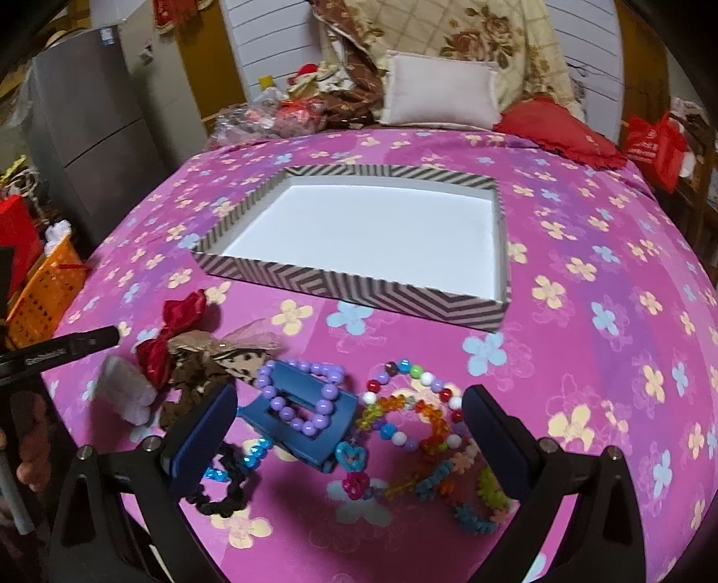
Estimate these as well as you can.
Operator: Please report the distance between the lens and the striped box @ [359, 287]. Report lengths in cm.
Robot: Somewhere near 21.7 centimeters.
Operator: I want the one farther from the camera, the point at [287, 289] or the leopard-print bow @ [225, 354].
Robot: The point at [287, 289] is further away.
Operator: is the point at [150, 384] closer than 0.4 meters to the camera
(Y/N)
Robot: Y
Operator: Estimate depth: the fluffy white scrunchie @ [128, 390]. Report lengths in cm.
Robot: That's 17.7 centimeters.
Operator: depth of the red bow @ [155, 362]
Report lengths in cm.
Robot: 20.8 centimeters, roughly.
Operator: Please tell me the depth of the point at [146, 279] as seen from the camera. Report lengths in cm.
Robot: The point at [146, 279] sits about 34.4 centimeters away.
